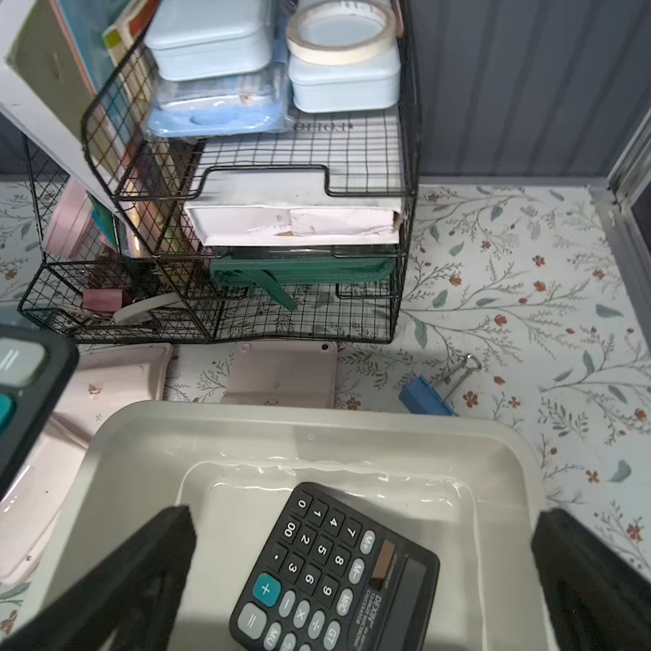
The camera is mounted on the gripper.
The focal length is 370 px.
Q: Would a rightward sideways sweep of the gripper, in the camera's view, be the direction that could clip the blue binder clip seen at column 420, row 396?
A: yes
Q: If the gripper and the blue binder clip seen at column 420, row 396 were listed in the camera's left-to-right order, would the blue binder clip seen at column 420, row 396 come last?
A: yes
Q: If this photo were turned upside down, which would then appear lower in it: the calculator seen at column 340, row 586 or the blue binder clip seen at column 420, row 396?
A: the blue binder clip
